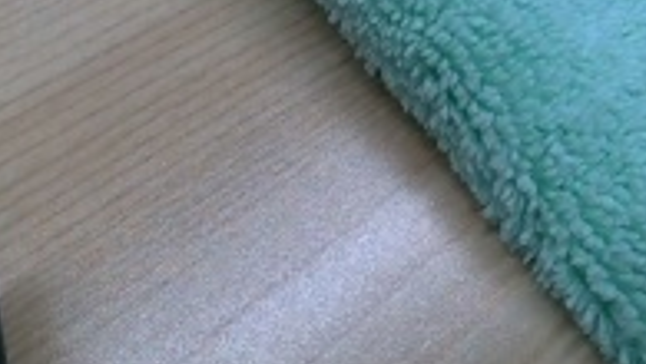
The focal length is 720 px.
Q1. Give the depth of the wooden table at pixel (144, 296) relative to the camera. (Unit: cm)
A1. Looks like 9.9 centimetres.

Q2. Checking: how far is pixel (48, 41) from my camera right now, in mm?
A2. Around 119 millimetres.

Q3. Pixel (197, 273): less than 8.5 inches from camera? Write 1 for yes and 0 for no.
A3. 1

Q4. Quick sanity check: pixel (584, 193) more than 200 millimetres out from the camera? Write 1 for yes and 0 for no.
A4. 0

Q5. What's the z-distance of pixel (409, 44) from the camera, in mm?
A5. Roughly 102 millimetres from the viewpoint.

